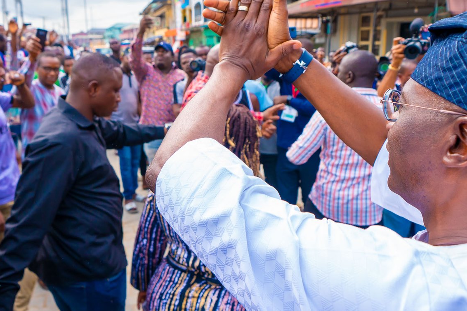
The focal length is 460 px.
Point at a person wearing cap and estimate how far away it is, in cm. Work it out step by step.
Pixel: (154, 83)
Edges: (149, 17), (151, 161)
Size in pixels = √((151 - 149)² + (161 - 17)²) = 144 px
Physical size ≈ 126.2 cm
Distance from the camera = focal length × physical size / size in pixels = 460 × 126.2 / 144 = 403.1 cm
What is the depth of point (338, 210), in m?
2.322
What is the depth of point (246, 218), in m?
0.812
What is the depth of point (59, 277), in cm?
170.3
